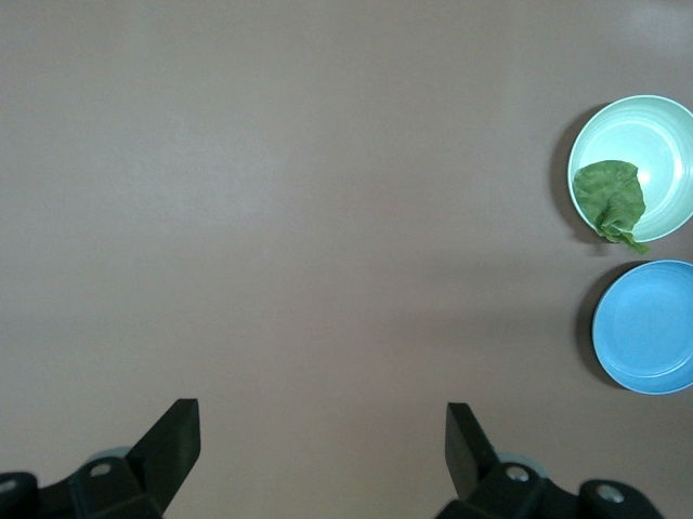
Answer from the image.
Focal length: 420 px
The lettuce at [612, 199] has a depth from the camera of 59 cm.
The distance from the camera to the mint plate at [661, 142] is 58 cm.
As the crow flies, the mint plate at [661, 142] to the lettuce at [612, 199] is 10 cm.
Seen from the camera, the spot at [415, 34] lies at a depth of 57 cm.
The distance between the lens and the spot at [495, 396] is 63 cm.
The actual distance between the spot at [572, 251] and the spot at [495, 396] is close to 24 cm.
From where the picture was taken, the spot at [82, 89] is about 57 cm away.
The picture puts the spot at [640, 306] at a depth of 61 cm.
